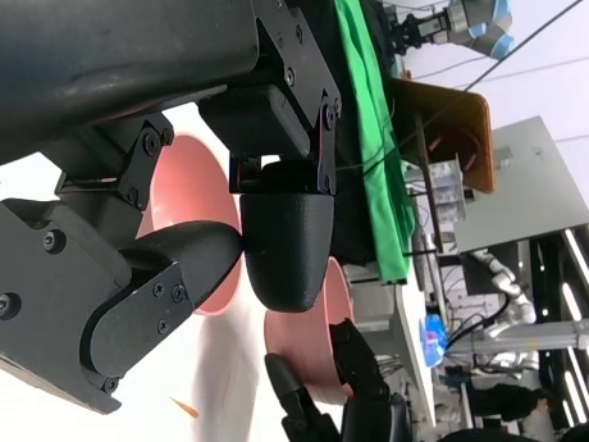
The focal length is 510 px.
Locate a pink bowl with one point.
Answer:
(191,215)

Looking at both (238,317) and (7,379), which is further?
(238,317)

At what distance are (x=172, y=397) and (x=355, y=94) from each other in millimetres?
702

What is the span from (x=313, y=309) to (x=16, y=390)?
20.0 cm

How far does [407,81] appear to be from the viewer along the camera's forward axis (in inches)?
52.50

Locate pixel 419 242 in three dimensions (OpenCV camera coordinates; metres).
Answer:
(0.329, 0.057, 1.367)

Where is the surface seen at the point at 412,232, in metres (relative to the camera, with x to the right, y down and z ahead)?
(0.293, 0.028, 1.280)

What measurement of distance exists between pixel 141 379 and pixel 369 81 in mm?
815

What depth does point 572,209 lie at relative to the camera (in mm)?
1481

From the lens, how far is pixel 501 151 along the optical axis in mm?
1735

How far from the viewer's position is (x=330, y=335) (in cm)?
36.7

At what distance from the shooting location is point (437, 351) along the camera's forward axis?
1543mm

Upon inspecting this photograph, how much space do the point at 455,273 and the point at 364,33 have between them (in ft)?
9.104

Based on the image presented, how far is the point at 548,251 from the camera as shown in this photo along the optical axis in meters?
5.540

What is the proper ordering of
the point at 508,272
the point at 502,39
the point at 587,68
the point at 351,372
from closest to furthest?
the point at 351,372 → the point at 502,39 → the point at 587,68 → the point at 508,272

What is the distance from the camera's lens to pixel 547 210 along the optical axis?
152.1 centimetres

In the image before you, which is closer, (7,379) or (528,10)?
(7,379)

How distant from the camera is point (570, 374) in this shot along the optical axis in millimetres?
5340
